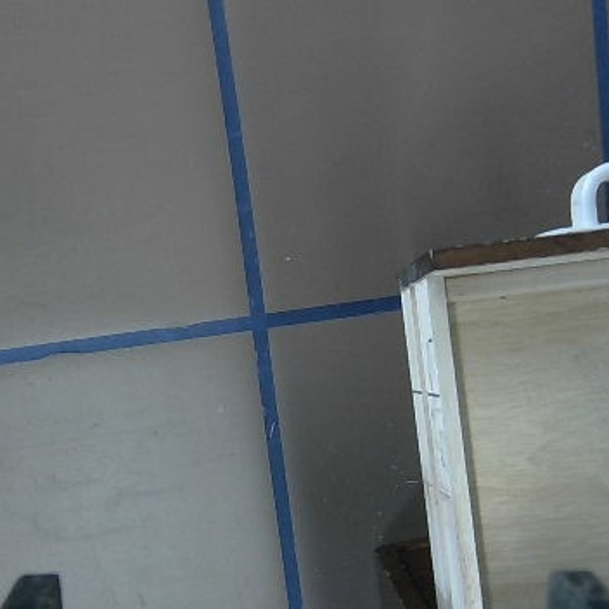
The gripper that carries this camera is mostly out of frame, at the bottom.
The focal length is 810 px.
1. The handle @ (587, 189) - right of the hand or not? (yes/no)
Yes
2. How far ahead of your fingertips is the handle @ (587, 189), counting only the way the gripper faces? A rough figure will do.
Approx. 25cm
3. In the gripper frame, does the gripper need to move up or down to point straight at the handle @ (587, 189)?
Up
